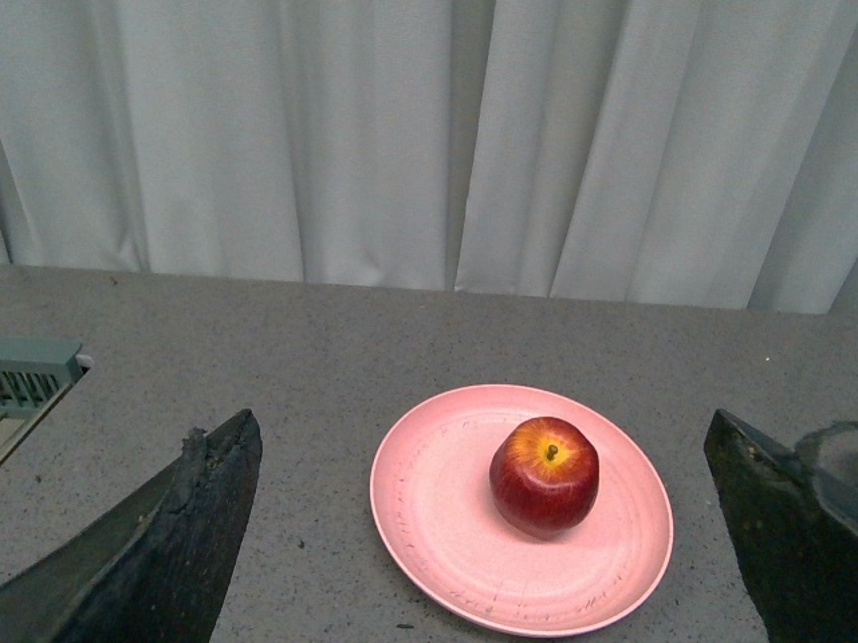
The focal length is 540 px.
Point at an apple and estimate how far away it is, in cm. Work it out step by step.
Pixel: (543, 472)
Edge pixels: (513, 525), (578, 428)
Apparent size = √((578 - 513)² + (525 - 428)²) = 117 px
Real size ≈ 8.4 cm
Depth = focal length × real size / apparent size = 540 × 8.4 / 117 = 38.8 cm
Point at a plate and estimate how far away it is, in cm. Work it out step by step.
Pixel: (516, 583)
Edge pixels: (375, 462), (668, 559)
Apparent size = √((668 - 375)² + (559 - 462)²) = 309 px
Real size ≈ 22.2 cm
Depth = focal length × real size / apparent size = 540 × 22.2 / 309 = 38.8 cm
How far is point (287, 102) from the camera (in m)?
0.591
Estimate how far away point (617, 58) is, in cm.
53.8
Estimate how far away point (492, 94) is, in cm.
56.2
